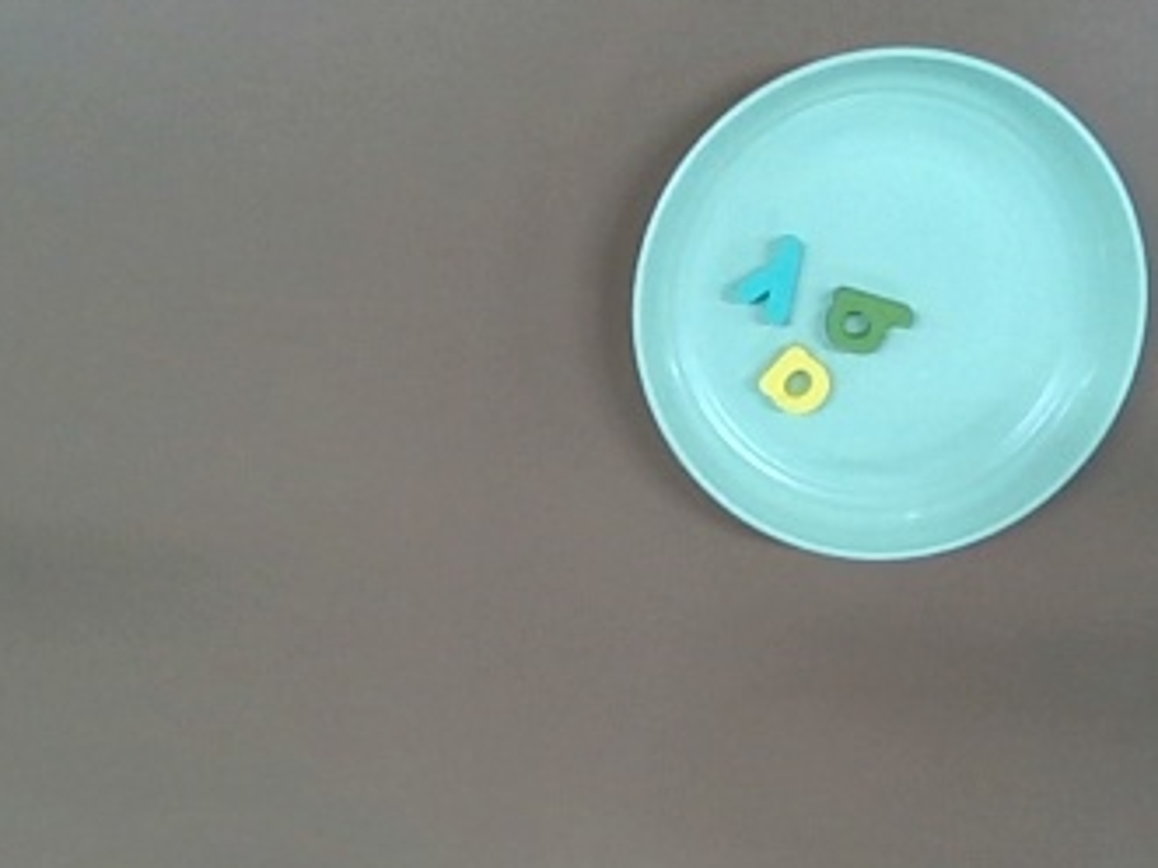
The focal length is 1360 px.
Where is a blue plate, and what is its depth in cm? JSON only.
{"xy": [939, 197], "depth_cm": 53.0}
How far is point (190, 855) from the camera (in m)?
0.615
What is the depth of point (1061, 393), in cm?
54.6
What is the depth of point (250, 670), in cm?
58.8
